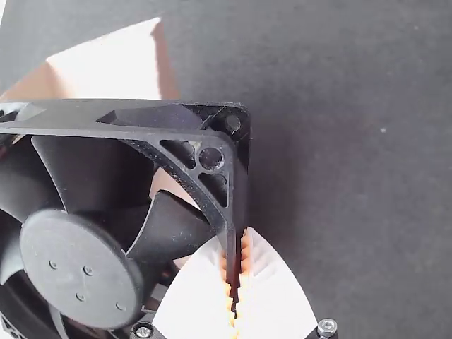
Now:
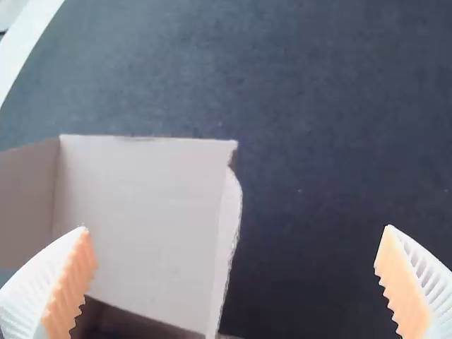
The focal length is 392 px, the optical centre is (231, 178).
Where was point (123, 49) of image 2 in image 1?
out of view
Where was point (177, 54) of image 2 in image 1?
out of view
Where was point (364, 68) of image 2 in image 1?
out of view
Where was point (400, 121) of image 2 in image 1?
out of view
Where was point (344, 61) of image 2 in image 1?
out of view
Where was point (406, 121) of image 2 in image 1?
out of view
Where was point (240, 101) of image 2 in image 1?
out of view
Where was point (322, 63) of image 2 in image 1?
out of view
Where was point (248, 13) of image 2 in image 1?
out of view
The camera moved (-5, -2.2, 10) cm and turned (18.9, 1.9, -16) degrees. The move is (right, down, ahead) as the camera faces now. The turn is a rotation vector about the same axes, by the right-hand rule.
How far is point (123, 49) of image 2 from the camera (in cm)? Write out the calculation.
Match in image 1: out of view, so can't triangulate
Depth ≈ 55.8 cm
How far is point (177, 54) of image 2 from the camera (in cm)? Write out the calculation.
Match in image 1: out of view, so can't triangulate
Depth ≈ 50.8 cm
